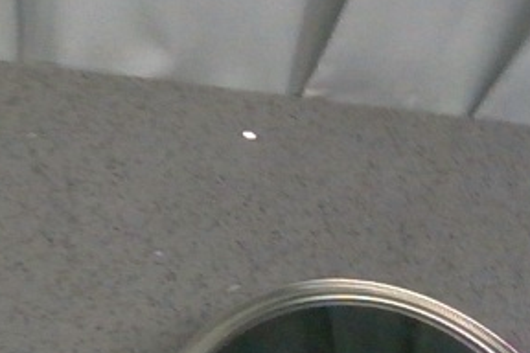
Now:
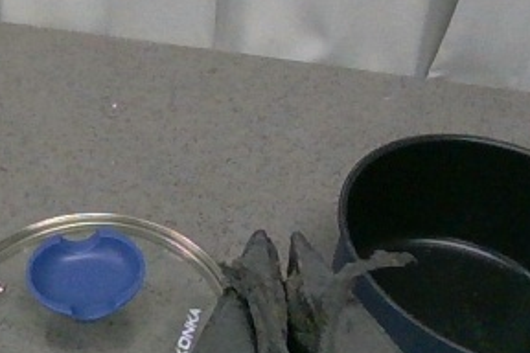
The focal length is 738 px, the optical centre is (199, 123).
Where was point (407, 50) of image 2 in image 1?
[277, 64]
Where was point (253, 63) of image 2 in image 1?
[70, 84]
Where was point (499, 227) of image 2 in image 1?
out of view
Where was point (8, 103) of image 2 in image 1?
out of view
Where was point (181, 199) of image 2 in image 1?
out of view
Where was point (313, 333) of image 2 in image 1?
on the gripper
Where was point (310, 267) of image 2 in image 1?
on the gripper
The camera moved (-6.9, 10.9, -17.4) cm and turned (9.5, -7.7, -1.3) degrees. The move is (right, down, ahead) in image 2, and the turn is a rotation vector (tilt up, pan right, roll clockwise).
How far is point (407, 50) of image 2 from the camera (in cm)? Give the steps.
Match in image 1: (277, 64)
Lens distortion: small
Without the rotation = (277, 64) rotated by (-9.5, 7.7, 1.3) degrees = (380, 190)
Shift in y = 190 − 50 = 140 px
Pixels from centre = 190 − 123 = 67 px
Depth = (focal length × move down − pixels from centre × move ahead) ÷ shift = (738 × 10.9 − 67 × (-17.4)) ÷ 140 = (8044.2 − (-1165.8)) ÷ 140 = 9210 ÷ 140 = 65.8 cm
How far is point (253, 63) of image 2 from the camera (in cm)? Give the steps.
Match in image 1: (70, 84)
Lens distortion: small
Without the rotation = (70, 84) rotated by (-9.5, 7.7, 1.3) degrees = (170, 205)
Shift in y = 205 − 63 = 142 px
Pixels from centre = 205 − 123 = 82 px
Depth = (focal length × move down − pixels from centre × move ahead) ÷ shift = (738 × 10.9 − 82 × (-17.4)) ÷ 142 = (8044.2 − (-1426.8)) ÷ 142 = 9471 ÷ 142 = 66.7 cm
